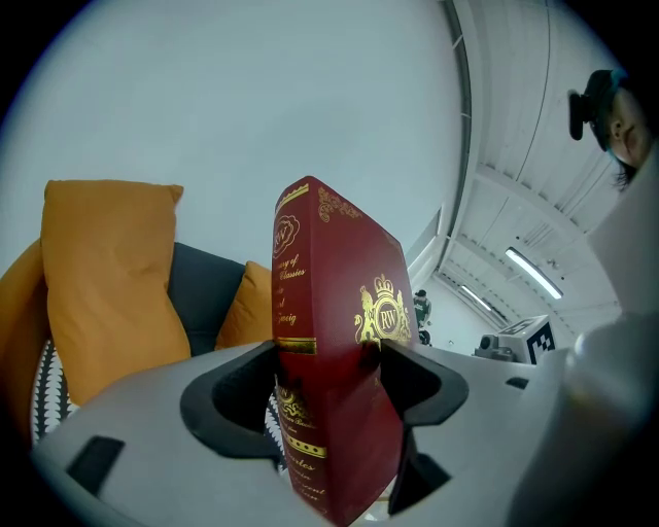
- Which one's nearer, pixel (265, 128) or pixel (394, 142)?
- Pixel (265, 128), I think.
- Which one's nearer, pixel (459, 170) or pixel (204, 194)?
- Pixel (204, 194), I think.
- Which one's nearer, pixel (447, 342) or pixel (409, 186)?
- Pixel (409, 186), I think.
